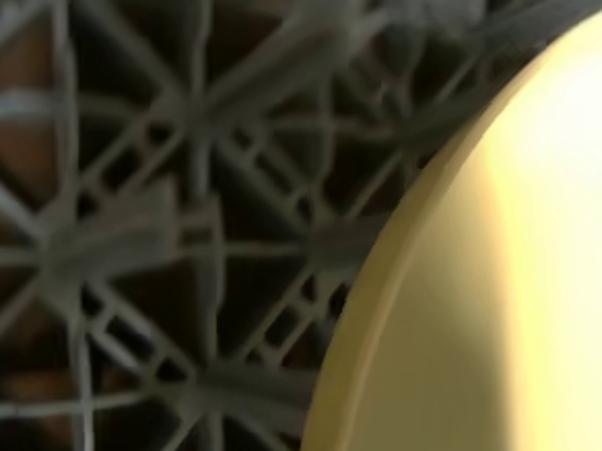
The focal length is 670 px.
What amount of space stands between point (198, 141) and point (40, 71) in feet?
0.149

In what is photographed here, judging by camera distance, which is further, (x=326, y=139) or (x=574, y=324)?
(x=326, y=139)

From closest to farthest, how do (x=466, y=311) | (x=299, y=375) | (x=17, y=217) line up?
(x=466, y=311)
(x=17, y=217)
(x=299, y=375)

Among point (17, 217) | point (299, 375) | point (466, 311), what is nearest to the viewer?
point (466, 311)

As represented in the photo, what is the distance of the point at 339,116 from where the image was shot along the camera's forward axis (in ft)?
0.719

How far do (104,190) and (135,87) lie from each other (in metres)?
0.031

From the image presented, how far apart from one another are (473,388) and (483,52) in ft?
0.531

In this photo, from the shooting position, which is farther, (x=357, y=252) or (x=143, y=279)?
(x=357, y=252)

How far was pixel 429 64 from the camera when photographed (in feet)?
0.798

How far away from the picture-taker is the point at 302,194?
21.0 centimetres

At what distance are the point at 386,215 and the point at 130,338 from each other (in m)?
0.092

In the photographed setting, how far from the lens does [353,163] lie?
223 millimetres

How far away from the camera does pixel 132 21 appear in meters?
0.189

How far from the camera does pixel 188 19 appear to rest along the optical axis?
0.196 m

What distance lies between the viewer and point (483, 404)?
0.410ft

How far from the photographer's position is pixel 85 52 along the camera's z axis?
7.26 inches

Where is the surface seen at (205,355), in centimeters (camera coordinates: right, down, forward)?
(-2.8, 3.8, 19.1)

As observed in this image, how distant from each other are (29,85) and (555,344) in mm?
142

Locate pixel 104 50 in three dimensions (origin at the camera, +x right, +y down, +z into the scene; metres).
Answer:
(-0.054, -0.047, 0.185)

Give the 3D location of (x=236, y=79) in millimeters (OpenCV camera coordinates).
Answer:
(-19, -42, 197)

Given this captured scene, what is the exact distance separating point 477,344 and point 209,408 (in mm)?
92

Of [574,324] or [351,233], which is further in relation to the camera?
[351,233]

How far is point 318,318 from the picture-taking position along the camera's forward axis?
0.677 feet
